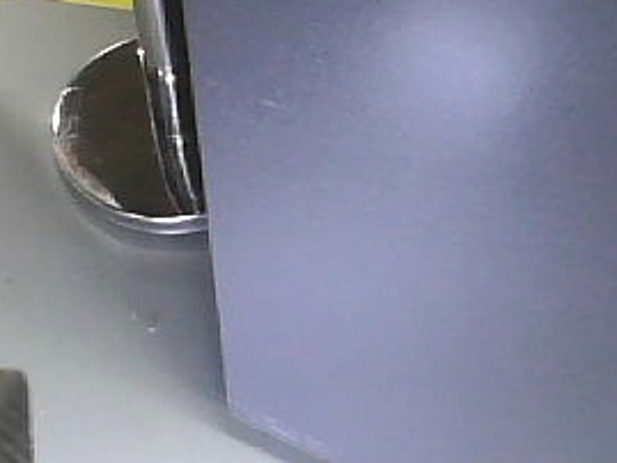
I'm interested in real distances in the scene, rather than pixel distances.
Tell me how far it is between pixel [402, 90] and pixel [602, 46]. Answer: 146 millimetres
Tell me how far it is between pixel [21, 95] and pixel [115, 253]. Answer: 388 millimetres
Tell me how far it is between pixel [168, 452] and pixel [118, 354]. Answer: 134 millimetres
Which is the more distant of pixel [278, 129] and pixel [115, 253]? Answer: pixel [115, 253]
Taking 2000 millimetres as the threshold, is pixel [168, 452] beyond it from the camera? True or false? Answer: false
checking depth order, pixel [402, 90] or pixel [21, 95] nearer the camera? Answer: pixel [402, 90]
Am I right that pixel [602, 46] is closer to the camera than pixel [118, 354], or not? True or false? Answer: true
